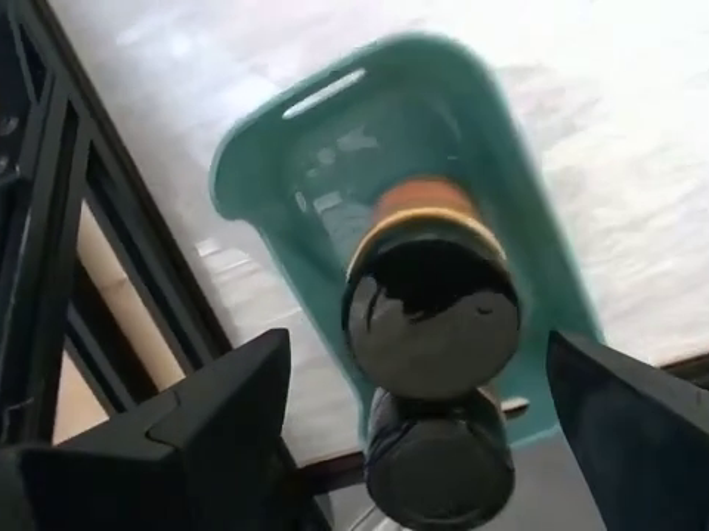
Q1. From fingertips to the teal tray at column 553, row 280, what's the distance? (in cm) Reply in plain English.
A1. The teal tray at column 553, row 280 lies roughly 9.6cm from the fingertips.

